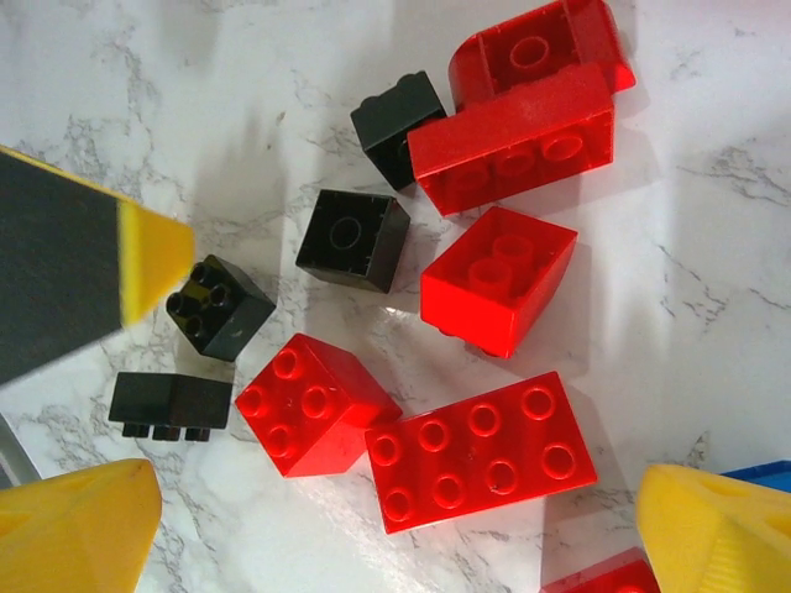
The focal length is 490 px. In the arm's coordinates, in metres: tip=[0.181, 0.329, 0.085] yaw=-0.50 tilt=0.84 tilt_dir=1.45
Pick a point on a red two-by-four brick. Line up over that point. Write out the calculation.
Red two-by-four brick: pixel (507, 445)
Where the gripper would land: (468, 483)
Gap right in the picture ≈ 0.012 m
Gap up in the picture ≈ 0.010 m
Picture right, in the arm's axes = (cos(yaw), sin(yaw)) = (cos(-0.50), sin(-0.50)) = (0.878, -0.479)
Picture up, in the arm's axes = (-sin(yaw), cos(yaw)) = (0.479, 0.878)
Move = gap right × picture right + gap up × picture up = 0.012 × (0.878, -0.479) + 0.010 × (0.479, 0.878) = (0.015, 0.003) m
Target = tip + move = (0.181, 0.329) + (0.015, 0.003) = (0.196, 0.332) m
Distance to move = √(0.015² + 0.003²) = 0.015 m
Lined up to begin with (within 0.02 m)? 0.015 < 0.02, so yes
